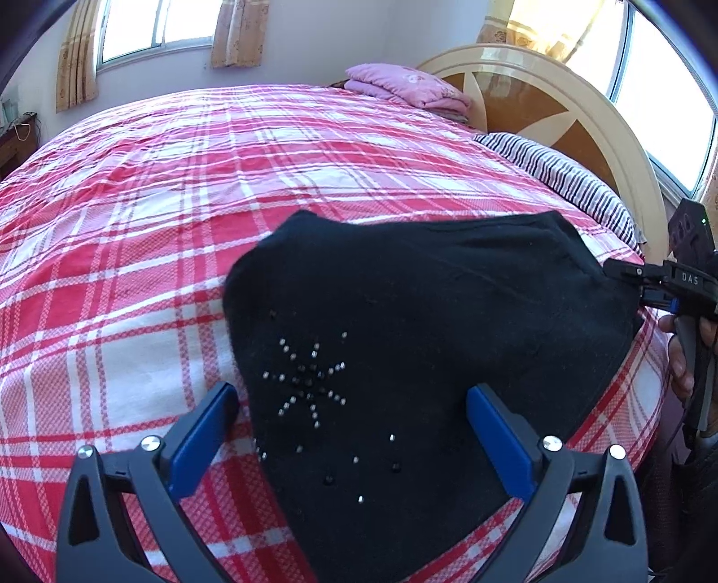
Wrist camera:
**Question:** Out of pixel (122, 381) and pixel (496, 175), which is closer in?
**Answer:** I'd say pixel (122, 381).

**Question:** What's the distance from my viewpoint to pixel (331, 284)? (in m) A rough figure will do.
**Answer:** I'd say 0.11 metres.

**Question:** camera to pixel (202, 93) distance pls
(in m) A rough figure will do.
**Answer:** Pixel (202, 93) sits about 0.67 metres away.

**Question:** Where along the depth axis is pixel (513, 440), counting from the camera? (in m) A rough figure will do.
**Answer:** Estimated at 0.07 metres.

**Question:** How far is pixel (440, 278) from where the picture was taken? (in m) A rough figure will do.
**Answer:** It's 0.13 metres away.

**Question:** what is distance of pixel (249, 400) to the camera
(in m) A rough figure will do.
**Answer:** 0.09 metres.

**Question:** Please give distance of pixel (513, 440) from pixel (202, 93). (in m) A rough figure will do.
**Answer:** Approximately 1.19 metres.

